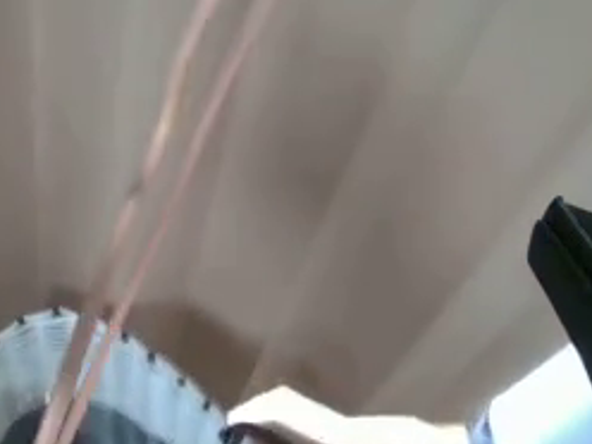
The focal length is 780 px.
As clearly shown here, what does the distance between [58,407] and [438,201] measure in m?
0.43

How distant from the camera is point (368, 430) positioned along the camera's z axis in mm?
1179

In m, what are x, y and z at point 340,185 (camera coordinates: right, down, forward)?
(0.039, -0.033, 0.725)

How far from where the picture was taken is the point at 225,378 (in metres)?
1.03

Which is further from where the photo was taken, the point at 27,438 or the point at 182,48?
the point at 27,438

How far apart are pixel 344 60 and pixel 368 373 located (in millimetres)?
536

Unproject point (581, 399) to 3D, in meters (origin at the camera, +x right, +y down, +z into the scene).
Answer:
(0.348, 0.220, 0.989)

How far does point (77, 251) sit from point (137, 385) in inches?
6.05

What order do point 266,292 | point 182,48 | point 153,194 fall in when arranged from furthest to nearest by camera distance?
point 266,292 → point 153,194 → point 182,48

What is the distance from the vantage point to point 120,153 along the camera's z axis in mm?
657

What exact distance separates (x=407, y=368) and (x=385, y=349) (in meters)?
0.06

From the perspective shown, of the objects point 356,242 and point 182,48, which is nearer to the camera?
point 182,48

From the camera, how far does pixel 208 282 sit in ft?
2.77

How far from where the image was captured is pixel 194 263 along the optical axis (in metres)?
0.82

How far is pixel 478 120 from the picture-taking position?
26.25 inches

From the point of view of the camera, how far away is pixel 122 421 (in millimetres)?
775

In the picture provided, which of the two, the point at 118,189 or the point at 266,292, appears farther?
the point at 266,292

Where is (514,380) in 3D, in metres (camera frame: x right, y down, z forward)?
(0.294, 0.217, 1.085)

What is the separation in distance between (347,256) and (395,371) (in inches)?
10.81

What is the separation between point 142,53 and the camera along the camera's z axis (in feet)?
1.86

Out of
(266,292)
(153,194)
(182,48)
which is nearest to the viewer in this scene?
(182,48)

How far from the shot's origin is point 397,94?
64.3 cm

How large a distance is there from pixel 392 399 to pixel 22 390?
21.49 inches
